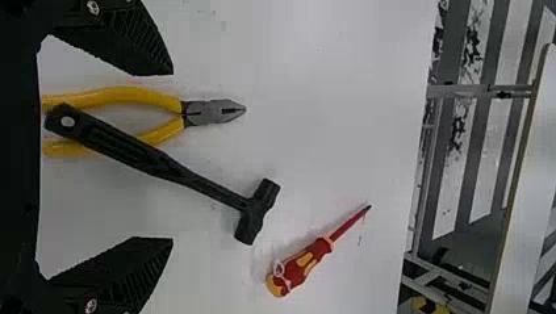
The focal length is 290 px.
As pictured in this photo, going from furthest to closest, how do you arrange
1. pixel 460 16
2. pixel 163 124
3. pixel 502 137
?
1. pixel 502 137
2. pixel 460 16
3. pixel 163 124

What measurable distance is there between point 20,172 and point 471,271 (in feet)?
12.49

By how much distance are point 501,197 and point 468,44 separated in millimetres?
2023

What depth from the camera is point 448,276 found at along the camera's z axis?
5.007ft

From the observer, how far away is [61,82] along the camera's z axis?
0.20 metres

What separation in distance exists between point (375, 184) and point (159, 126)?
32.9 centimetres

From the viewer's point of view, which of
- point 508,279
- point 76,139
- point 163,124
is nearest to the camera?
point 76,139

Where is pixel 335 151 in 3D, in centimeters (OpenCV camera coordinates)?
(7.6, -0.7, 37.6)

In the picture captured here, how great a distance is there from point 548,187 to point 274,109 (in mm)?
1408

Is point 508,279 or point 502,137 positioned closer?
point 508,279

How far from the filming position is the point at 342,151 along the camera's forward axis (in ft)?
1.26

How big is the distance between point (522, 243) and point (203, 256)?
1.29 metres

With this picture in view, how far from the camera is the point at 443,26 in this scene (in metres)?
1.87

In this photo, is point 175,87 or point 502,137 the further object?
point 502,137

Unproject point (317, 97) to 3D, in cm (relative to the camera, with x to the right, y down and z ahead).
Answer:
(4.7, -7.1, 34.1)

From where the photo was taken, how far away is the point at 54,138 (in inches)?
7.97

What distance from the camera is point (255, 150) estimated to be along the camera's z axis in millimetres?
303

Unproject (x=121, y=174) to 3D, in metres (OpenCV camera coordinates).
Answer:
(-0.128, 0.014, 0.233)

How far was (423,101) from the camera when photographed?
0.48m

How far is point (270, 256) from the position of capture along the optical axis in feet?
1.12

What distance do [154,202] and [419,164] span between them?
2027 millimetres

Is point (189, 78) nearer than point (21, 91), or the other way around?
point (21, 91)

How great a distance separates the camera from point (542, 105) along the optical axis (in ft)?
3.00
